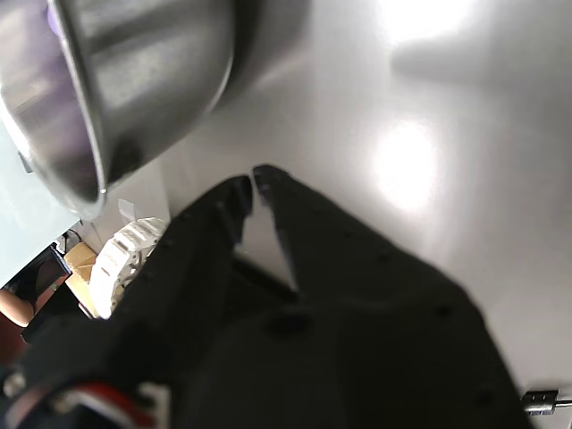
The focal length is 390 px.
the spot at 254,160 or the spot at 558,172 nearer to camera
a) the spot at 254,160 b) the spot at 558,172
b) the spot at 558,172
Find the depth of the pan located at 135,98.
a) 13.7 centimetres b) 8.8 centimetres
a) 13.7 centimetres
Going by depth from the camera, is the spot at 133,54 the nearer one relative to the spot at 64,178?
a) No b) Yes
b) Yes
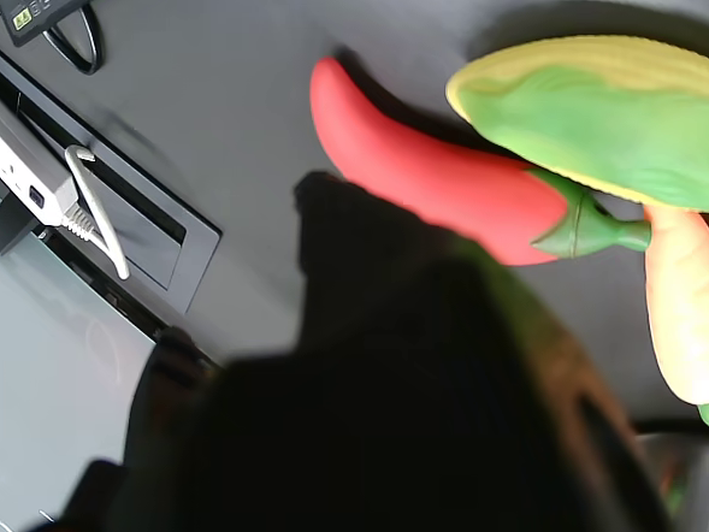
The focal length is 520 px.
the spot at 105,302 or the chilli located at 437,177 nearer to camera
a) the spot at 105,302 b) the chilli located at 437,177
b) the chilli located at 437,177
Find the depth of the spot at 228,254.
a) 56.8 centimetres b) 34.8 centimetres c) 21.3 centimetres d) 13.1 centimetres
b) 34.8 centimetres
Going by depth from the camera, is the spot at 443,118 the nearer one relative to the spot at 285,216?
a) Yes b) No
a) Yes
